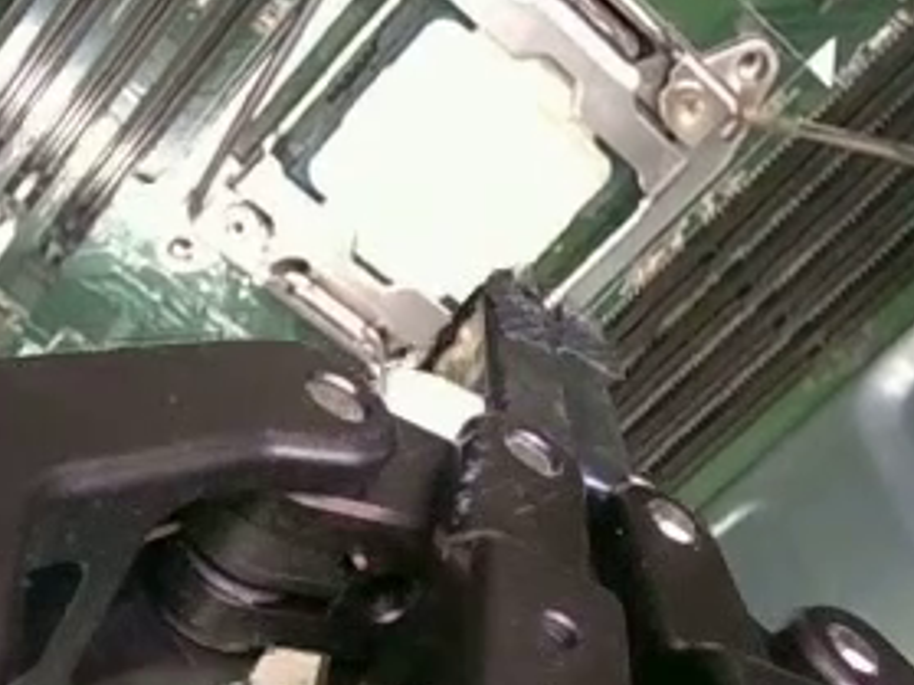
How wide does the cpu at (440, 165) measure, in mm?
roughly 47 millimetres
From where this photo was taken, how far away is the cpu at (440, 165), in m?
About 0.230 metres from the camera.
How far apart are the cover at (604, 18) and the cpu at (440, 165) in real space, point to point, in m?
roughly 0.037 metres
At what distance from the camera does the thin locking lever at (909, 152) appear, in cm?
The thin locking lever at (909, 152) sits about 23.4 centimetres away.
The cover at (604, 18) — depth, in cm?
22.1 centimetres or so.
